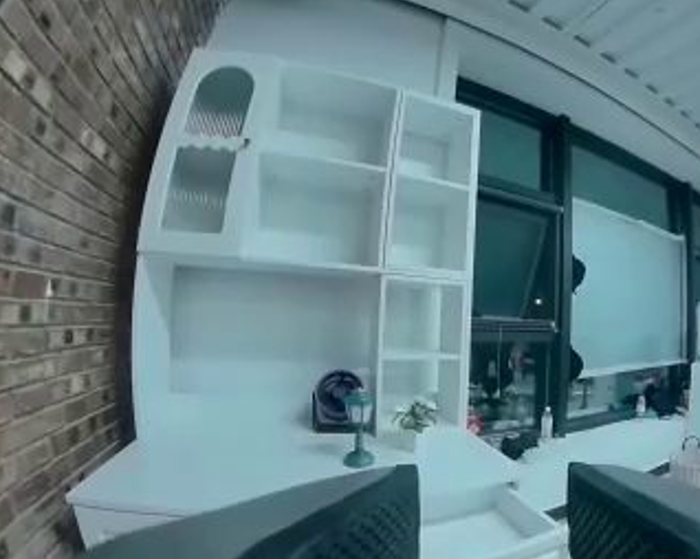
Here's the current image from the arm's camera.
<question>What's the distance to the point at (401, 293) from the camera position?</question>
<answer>133 cm.</answer>
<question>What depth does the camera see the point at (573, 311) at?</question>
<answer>179 cm.</answer>
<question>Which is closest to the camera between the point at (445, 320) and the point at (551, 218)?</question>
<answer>The point at (445, 320).</answer>
